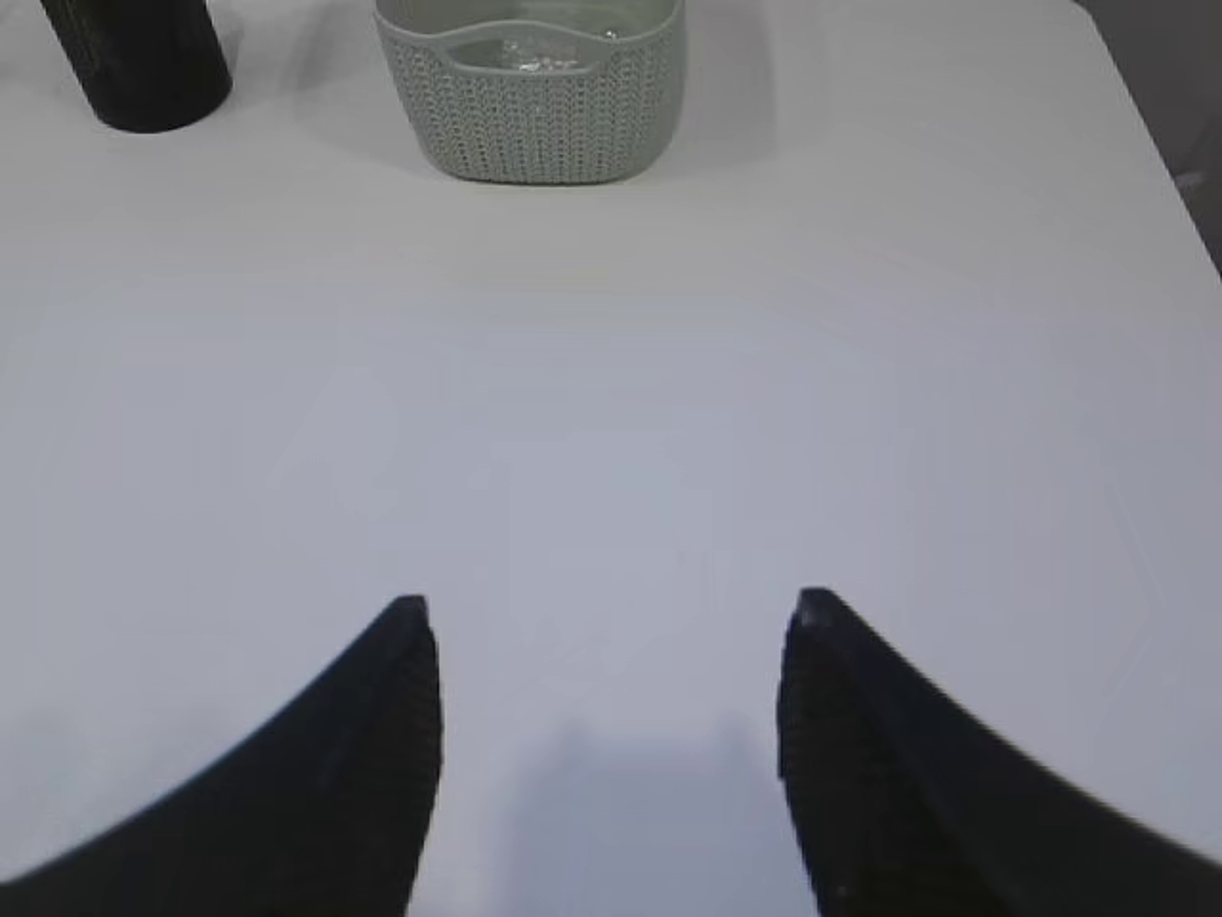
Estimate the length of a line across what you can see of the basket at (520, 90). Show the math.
Physical span ~ 14.3 cm
Opposite edges: (400, 92), (680, 92)
Span in pixels = 680 - 400 = 280 px
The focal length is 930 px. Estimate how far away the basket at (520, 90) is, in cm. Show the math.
Depth = focal length * physical span / span in pixels = 930 * 14.3 / 280 = 47.5 cm
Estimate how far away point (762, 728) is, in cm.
33.1
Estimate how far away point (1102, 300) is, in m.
0.458
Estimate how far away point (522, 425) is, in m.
0.412
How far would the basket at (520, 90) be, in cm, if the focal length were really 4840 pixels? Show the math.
Depth = focal length * physical span / span in pixels = 4840 * 14.3 / 280 = 247.2 cm
